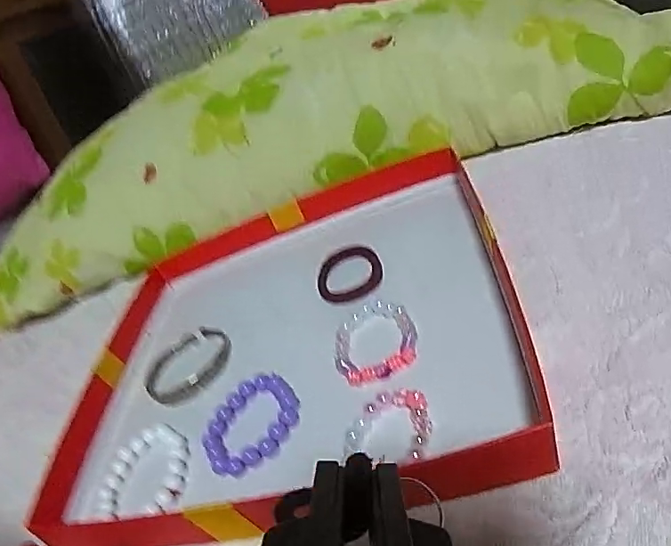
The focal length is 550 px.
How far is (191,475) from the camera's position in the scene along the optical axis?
26.0 cm

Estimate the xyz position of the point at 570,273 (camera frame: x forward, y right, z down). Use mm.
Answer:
(279, 128, -2)

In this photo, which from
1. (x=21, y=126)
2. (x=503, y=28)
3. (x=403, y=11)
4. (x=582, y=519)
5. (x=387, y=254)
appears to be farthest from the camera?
(x=21, y=126)

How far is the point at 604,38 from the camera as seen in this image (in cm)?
38.3

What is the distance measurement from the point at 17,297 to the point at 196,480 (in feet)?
1.54

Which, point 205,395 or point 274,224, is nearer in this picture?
point 205,395

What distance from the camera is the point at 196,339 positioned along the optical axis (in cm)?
36.5

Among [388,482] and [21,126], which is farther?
[21,126]

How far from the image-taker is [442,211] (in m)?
0.37

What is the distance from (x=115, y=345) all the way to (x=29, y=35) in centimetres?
91.2

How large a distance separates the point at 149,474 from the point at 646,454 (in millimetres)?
246

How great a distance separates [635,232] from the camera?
28.5 centimetres

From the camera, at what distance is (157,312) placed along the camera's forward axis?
429mm

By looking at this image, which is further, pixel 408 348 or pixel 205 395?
pixel 205 395

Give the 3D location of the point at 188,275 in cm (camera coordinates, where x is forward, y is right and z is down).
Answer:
(45.6, -12.6, 0.1)

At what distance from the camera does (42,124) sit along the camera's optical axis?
938 mm

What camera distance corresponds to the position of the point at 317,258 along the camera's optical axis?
1.263 feet

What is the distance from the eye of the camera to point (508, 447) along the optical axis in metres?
0.17

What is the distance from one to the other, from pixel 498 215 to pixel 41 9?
42.83 inches

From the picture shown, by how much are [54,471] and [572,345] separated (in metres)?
0.29

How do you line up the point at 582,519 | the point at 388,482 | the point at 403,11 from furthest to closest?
the point at 403,11, the point at 582,519, the point at 388,482

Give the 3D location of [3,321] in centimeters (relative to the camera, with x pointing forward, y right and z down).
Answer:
(60.4, -42.4, 5.1)

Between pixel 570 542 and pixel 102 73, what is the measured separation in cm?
123.2
